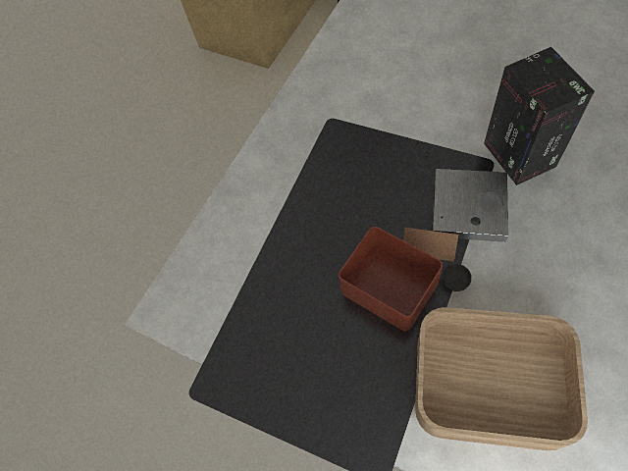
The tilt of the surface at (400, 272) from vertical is 90°.
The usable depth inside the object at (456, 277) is 0.5 inches.
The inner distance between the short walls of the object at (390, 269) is 5.9 inches.
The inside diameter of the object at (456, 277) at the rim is 2.1 inches.
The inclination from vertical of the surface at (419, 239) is 46°.
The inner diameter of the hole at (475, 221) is 0.8 inches.
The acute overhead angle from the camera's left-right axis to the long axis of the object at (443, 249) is 13°.
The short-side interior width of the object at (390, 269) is 4.8 inches.
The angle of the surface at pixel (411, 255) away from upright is 0°.
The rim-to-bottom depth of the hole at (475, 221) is 0.7 inches.
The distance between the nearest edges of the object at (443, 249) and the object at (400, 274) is 0.4 inches.
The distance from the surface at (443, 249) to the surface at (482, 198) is 5.6 inches.
